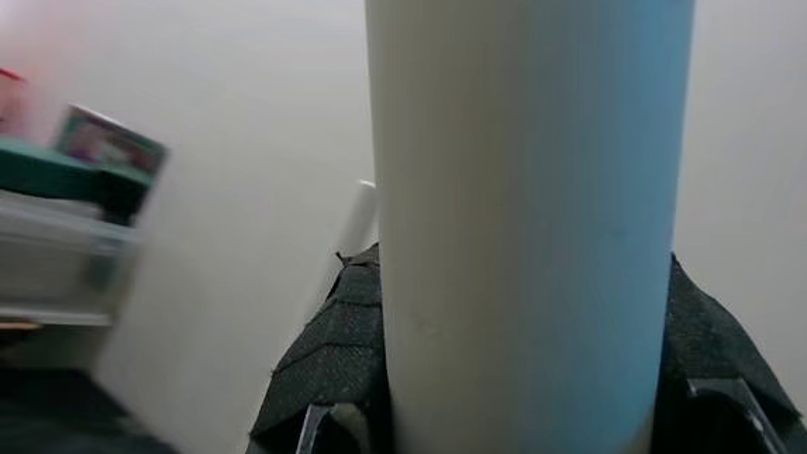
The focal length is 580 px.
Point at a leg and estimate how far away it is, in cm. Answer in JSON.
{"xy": [527, 172], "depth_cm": 5.4}
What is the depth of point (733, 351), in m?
0.07
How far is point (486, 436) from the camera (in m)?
0.06
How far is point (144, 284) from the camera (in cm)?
86.6
